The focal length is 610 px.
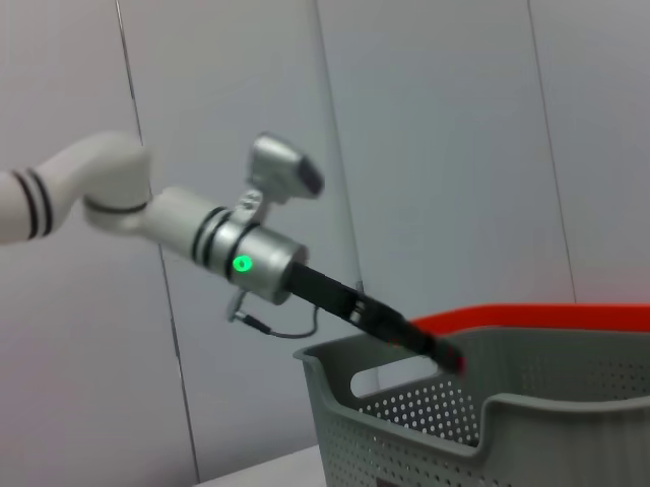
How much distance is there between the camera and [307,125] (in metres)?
0.946

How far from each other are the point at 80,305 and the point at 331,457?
45.6 centimetres

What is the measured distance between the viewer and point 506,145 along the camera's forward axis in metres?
0.688

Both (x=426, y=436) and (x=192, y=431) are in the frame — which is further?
(x=192, y=431)

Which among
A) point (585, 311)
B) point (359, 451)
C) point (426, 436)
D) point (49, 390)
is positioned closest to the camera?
point (426, 436)

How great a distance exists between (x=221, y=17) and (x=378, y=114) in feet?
0.885

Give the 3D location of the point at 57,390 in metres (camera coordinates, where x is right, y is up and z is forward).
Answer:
(-0.362, -0.191, 0.821)

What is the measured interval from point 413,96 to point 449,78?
0.225 ft

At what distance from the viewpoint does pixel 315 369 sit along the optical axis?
1.730 ft

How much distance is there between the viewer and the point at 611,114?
1.876ft

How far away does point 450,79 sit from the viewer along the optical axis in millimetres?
744

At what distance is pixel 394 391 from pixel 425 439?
9.63 inches

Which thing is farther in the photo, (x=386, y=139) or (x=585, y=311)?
(x=386, y=139)

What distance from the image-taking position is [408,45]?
0.796m

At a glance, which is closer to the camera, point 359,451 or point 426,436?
point 426,436

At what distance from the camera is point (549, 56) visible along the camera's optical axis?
0.620 meters

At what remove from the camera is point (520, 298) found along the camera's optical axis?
702 millimetres

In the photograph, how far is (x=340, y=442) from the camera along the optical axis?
0.516 m

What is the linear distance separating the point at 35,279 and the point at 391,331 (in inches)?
20.78

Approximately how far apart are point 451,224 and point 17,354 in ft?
1.915

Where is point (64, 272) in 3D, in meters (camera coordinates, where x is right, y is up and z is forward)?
(-0.354, -0.036, 0.824)

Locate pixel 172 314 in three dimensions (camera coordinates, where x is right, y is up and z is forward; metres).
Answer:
(-0.226, -0.097, 0.877)

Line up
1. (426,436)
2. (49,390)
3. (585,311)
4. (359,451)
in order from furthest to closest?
(49,390) > (585,311) > (359,451) > (426,436)
